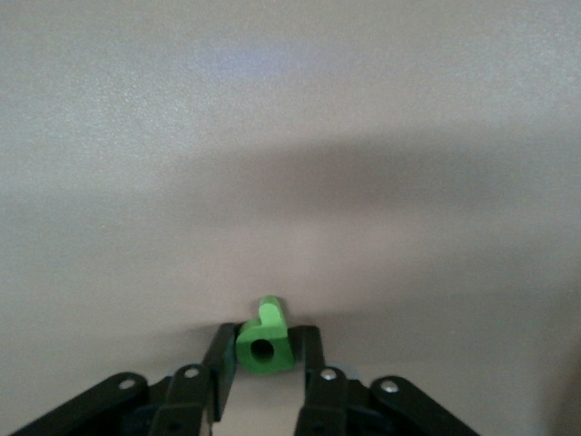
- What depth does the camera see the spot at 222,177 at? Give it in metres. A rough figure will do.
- about 0.14 m
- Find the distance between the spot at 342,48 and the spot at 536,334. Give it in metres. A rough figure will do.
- about 0.15 m
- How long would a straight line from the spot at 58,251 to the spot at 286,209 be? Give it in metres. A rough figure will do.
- about 0.10 m
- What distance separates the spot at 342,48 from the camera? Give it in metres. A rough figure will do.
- about 0.13 m
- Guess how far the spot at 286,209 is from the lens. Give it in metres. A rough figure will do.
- about 0.14 m
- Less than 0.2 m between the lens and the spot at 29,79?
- yes
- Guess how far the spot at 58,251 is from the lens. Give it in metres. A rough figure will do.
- about 0.15 m
